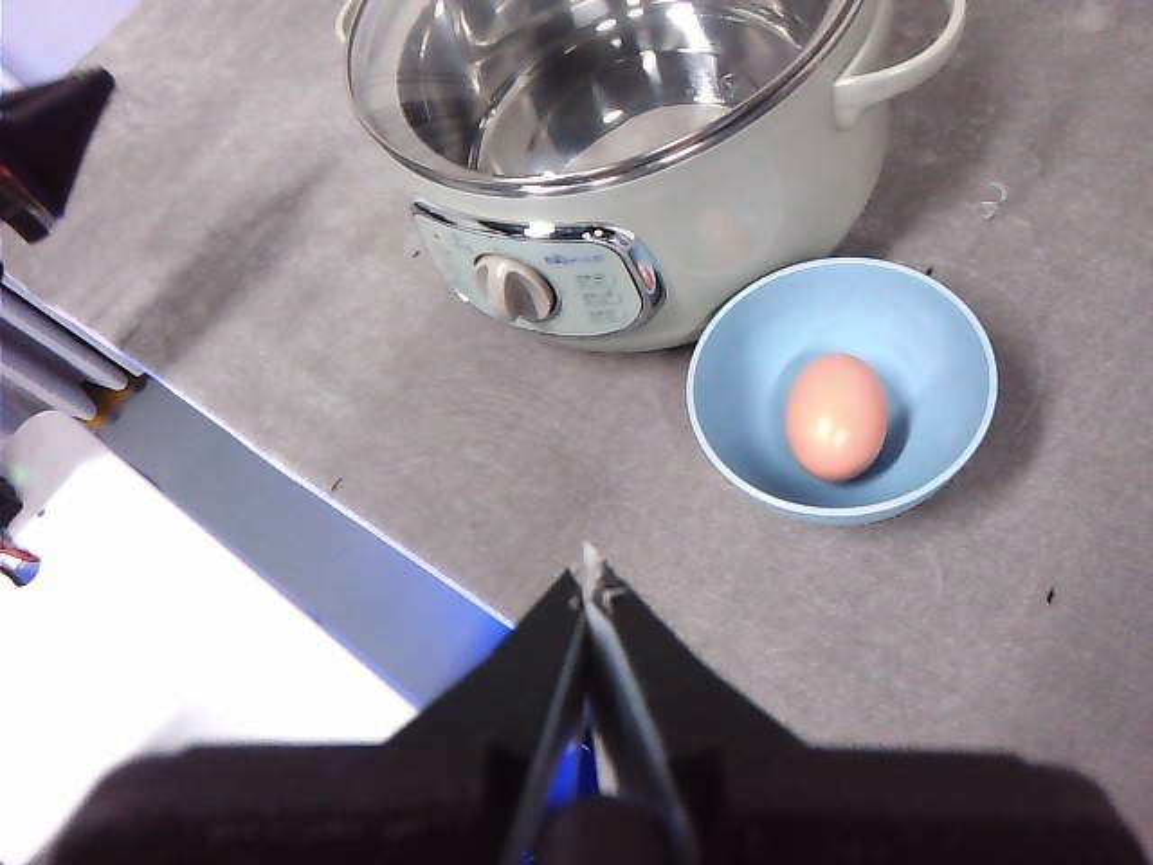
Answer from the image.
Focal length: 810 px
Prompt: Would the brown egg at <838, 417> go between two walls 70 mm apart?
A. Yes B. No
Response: A

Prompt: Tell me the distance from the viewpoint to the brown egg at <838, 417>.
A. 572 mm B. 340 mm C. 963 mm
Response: B

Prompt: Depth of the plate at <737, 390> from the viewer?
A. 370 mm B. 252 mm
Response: A

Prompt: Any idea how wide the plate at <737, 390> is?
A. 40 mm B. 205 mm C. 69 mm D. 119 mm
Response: D

